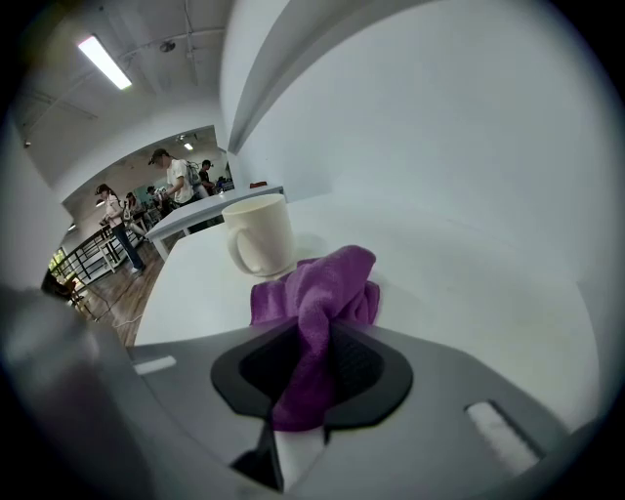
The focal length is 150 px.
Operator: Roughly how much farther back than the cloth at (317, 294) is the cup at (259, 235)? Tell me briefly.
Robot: Roughly 2.5 inches farther from the camera.
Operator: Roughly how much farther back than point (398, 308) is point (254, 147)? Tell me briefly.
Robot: Roughly 44.4 inches farther from the camera.
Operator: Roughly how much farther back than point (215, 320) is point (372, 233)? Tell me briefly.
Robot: Roughly 5.0 inches farther from the camera.
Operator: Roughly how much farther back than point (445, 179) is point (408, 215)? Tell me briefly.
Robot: Roughly 3.5 inches farther from the camera.
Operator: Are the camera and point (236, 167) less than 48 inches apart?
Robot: no
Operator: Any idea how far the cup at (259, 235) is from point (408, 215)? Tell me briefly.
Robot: Just about 13.2 inches.
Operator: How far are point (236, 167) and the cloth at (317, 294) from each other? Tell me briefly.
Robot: Roughly 128.8 inches in a straight line.
